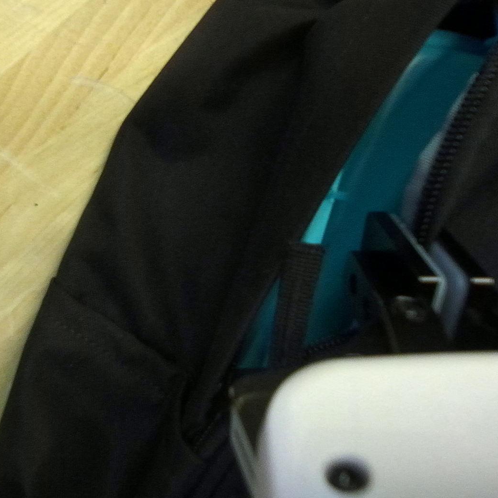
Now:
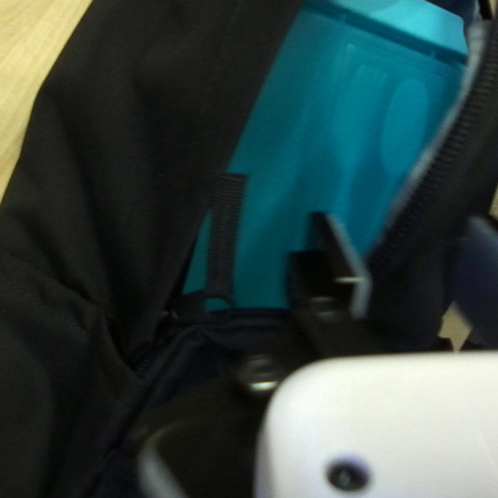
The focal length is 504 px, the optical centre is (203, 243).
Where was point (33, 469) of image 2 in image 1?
out of view
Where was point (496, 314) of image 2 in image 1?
on the gripper
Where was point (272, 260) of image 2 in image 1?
hidden
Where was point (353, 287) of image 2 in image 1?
on the gripper
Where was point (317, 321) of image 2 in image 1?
on the gripper
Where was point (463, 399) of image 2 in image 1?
on the gripper
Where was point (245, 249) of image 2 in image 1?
hidden
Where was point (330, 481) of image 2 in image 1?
on the gripper
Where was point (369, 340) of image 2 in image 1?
on the gripper
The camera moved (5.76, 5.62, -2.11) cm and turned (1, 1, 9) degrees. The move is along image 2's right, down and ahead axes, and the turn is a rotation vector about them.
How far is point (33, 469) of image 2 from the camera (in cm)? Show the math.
Same point in image 1: out of view, so can't triangulate
Depth by eye ≈ 24.5 cm
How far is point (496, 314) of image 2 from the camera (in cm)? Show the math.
Same point in image 1: it moves with the camera, so can't triangulate
Depth by eye ≈ 13.3 cm
